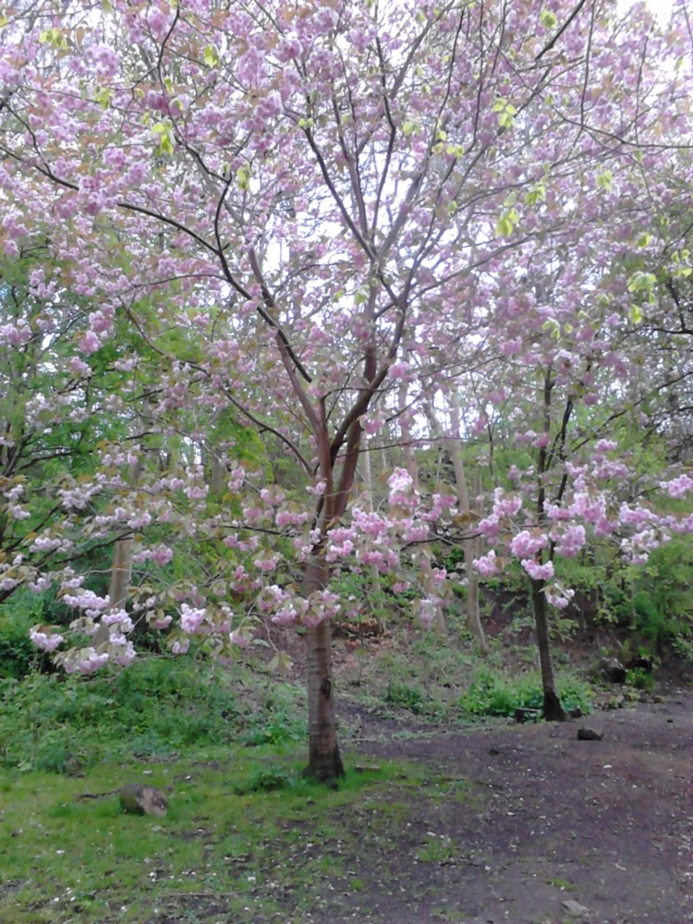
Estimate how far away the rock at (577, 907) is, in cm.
414.1
